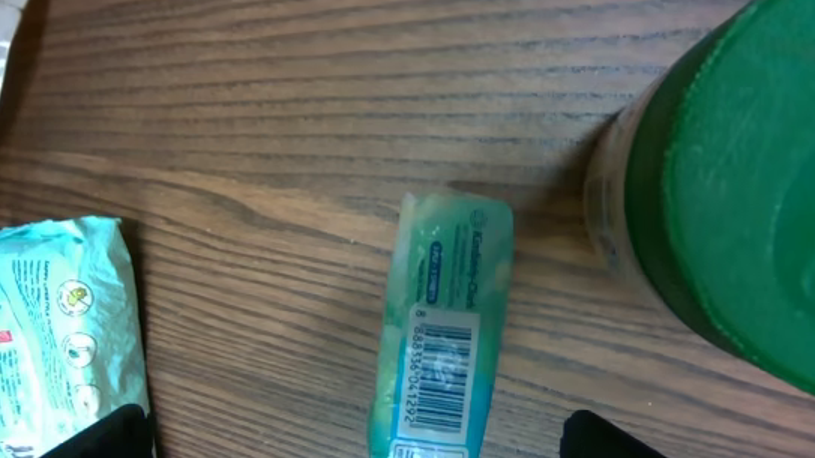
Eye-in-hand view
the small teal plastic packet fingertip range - 2.8 centimeters
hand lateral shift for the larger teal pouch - 12.2 centimeters to the left
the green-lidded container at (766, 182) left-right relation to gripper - right
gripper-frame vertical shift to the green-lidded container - 5.3 centimeters up
